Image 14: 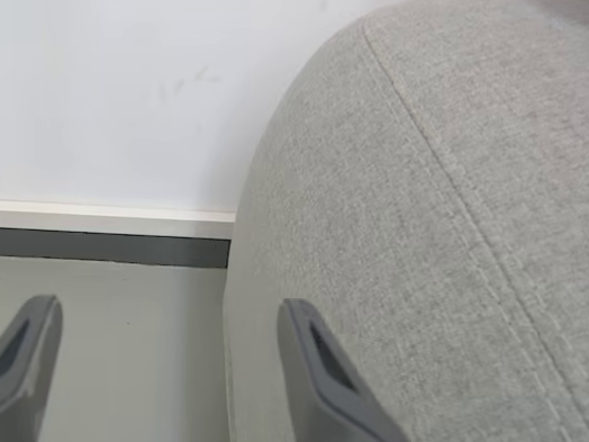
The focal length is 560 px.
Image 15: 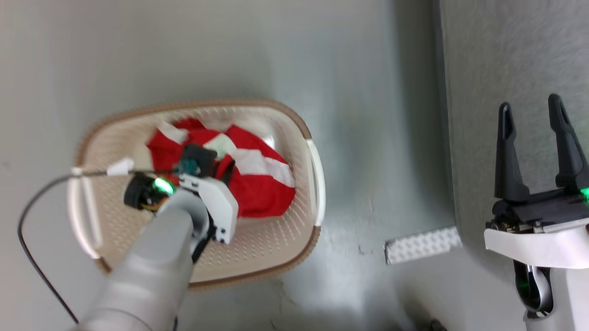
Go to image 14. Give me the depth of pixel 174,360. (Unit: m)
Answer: 0.489
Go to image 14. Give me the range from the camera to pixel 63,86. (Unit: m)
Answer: 0.447
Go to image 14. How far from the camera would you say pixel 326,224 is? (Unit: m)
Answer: 0.215
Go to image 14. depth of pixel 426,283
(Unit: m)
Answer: 0.165
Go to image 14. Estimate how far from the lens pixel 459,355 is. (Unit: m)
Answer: 0.145
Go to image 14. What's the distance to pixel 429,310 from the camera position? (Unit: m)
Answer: 0.159
